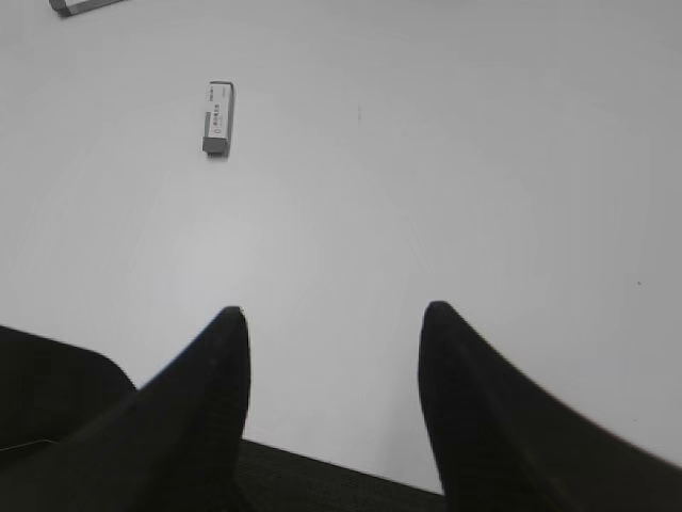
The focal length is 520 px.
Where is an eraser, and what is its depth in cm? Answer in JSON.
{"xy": [221, 91], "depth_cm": 37.0}
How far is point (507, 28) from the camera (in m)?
0.42
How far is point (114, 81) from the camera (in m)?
0.38
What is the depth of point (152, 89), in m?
0.38
